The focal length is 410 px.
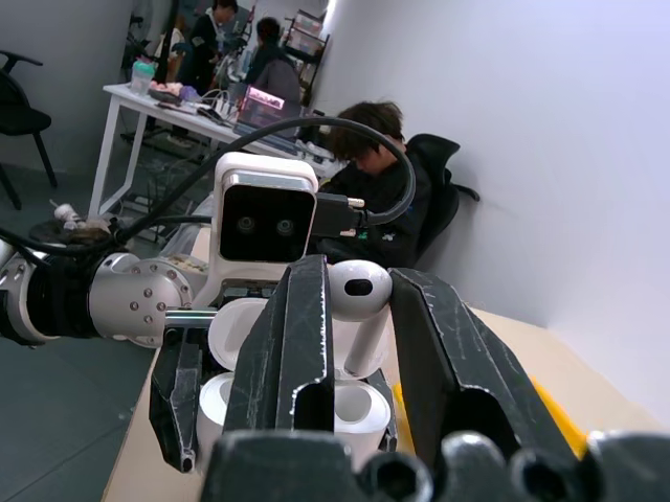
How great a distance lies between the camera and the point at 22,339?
0.26 m

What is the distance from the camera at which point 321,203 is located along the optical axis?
19.7 centimetres

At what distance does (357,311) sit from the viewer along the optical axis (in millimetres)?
99

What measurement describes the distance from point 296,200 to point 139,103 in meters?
1.63

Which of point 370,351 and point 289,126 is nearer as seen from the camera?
point 370,351

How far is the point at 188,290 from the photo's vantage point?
0.25 meters

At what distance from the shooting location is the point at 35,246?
9.82 inches

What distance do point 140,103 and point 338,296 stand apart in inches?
67.37

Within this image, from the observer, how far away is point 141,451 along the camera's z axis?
0.993 feet

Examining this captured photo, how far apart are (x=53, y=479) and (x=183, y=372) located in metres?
1.14

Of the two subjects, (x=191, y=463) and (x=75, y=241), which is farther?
(x=75, y=241)

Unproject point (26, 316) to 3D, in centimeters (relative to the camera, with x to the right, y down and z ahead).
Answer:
(-18.6, 4.1, 25.3)

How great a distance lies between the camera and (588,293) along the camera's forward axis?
2.743ft

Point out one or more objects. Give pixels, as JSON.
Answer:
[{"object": "person", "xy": [377, 178]}]

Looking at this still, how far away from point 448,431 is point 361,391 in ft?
0.20

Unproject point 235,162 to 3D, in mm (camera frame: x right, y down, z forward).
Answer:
(-40, -37, 175)

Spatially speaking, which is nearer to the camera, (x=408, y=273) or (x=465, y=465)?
(x=465, y=465)

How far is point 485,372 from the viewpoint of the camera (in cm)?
6.3
